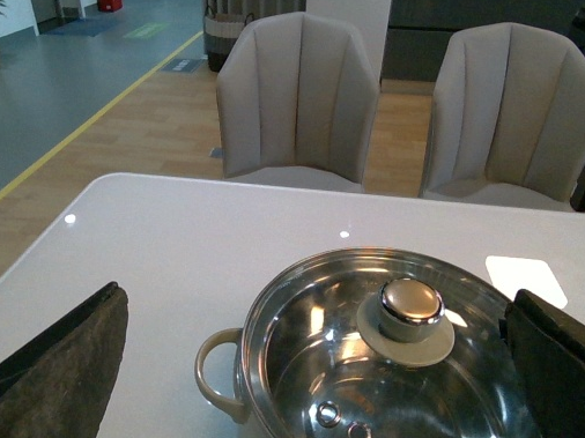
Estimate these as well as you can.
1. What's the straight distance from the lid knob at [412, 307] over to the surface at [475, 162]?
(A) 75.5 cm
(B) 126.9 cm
(B) 126.9 cm
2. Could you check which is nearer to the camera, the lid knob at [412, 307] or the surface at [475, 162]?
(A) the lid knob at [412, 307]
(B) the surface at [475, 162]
(A) the lid knob at [412, 307]
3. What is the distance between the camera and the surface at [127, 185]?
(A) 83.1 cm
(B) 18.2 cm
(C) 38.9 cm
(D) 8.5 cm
(A) 83.1 cm
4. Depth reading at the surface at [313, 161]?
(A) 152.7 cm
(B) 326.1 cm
(A) 152.7 cm
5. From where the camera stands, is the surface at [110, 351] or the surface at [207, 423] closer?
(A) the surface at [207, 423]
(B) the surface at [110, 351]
(B) the surface at [110, 351]
